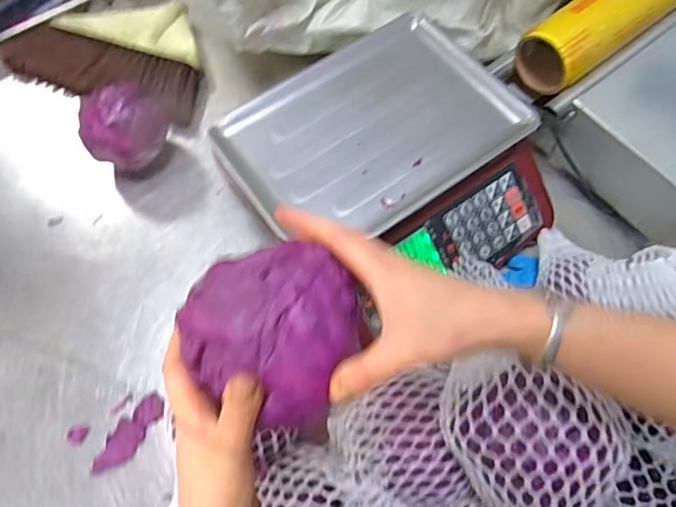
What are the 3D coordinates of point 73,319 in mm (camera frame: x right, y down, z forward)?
(-330, 82, 618)

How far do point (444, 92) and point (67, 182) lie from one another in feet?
1.752

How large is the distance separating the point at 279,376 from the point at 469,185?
37.1 cm

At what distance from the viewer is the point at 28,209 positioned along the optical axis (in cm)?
68.0

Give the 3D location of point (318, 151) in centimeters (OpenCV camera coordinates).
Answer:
(-2.3, -12.2, 58.1)

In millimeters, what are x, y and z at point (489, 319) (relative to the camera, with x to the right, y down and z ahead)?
(93, 40, 299)

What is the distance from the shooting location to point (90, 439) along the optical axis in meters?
0.563

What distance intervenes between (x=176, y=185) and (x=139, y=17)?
1.024 ft

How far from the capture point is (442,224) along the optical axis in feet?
1.881

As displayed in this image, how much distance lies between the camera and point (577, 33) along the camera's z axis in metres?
0.618

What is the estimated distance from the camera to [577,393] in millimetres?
382

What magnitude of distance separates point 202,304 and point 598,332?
9.41 inches

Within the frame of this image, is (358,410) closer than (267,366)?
No

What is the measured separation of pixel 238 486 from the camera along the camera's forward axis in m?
0.285

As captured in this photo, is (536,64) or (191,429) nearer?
(191,429)

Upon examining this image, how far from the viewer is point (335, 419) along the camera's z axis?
1.608 ft

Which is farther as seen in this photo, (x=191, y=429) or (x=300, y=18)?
(x=300, y=18)

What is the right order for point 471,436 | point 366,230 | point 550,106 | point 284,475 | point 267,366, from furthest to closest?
point 550,106
point 366,230
point 284,475
point 471,436
point 267,366

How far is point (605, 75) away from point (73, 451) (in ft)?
2.573

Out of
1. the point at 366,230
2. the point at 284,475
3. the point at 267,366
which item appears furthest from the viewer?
the point at 366,230

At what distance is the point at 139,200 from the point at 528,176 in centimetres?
52.1

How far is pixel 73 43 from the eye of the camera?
0.766 m

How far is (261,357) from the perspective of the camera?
0.279 meters
